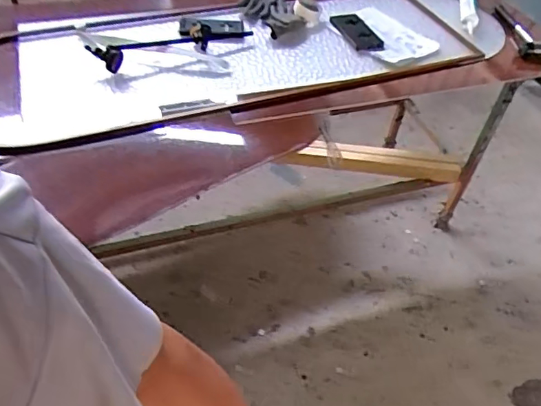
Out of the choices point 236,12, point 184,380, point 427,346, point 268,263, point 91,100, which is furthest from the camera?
point 268,263

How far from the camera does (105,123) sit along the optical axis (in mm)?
1301

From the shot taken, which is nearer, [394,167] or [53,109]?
[53,109]

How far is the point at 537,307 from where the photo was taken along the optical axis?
1850mm

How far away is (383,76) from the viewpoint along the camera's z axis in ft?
4.46

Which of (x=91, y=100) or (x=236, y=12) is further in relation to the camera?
(x=236, y=12)

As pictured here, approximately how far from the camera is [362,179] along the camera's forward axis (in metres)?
2.13

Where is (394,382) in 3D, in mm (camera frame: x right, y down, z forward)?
(385, 561, 1618)

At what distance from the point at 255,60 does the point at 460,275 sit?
3.746ft

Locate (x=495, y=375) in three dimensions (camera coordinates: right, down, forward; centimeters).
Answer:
(73.2, 56.2, 169.1)

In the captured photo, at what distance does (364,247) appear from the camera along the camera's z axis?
202.0 centimetres

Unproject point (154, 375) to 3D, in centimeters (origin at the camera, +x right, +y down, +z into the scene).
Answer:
(-9.3, 13.8, 41.4)

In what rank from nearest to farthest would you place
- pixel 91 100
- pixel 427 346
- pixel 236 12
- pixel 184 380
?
pixel 184 380 → pixel 91 100 → pixel 236 12 → pixel 427 346

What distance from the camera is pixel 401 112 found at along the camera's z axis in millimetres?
2260

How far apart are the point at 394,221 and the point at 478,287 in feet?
1.29

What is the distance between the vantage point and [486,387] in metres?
1.66

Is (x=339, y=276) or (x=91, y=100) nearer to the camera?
(x=91, y=100)

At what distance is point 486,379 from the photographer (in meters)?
1.67

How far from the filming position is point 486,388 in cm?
165.4

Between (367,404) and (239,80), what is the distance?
102.8 cm

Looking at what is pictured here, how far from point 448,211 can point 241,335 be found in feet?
3.21

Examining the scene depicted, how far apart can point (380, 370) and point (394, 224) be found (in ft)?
2.08

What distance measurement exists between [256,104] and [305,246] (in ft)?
2.94
